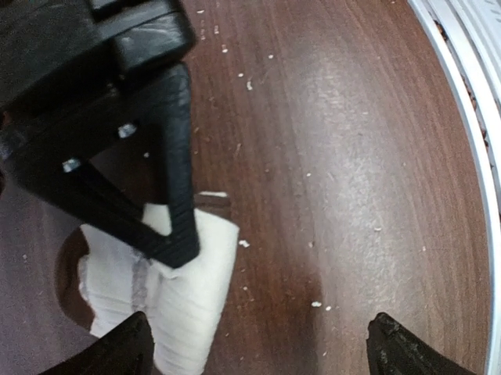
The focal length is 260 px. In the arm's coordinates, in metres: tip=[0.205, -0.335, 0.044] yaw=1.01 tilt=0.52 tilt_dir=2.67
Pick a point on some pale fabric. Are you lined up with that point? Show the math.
Pale fabric: pixel (182, 300)
Going straight down, the gripper lands at: (264, 303)
Offset right in the picture ≈ -0.034 m
Offset up in the picture ≈ 0.009 m
Picture right, in the arm's axes = (cos(yaw), sin(yaw)) = (cos(1.01), sin(1.01)) = (0.532, 0.847)
Picture up, in the arm's axes = (-sin(yaw), cos(yaw)) = (-0.847, 0.532)
Move = offset right × picture right + offset up × picture up = -0.034 × (0.532, 0.847) + 0.009 × (-0.847, 0.532) = (-0.026, -0.024) m
Goal = tip + move = (0.205, -0.335) + (-0.026, -0.024) = (0.179, -0.359) m
Distance to move = √((-0.026)² + (-0.024)²) = 0.035 m
Lined up (within 0.02 m)? 0.035 ≥ 0.02, so no
